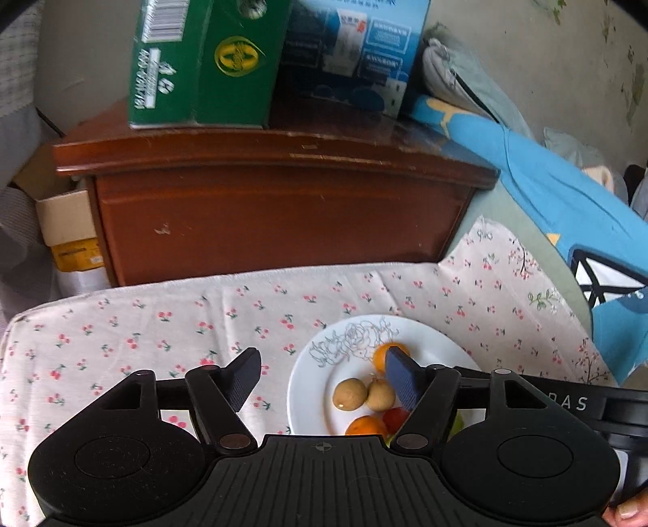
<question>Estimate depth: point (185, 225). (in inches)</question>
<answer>10.2</answer>
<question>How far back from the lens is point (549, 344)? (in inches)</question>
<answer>11.1</answer>
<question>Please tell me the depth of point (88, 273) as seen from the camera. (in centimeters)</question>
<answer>36.4</answer>
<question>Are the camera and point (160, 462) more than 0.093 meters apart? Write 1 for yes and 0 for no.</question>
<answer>0</answer>
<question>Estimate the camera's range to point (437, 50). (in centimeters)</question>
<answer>31.9</answer>
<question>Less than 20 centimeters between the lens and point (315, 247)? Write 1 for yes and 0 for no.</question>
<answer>0</answer>
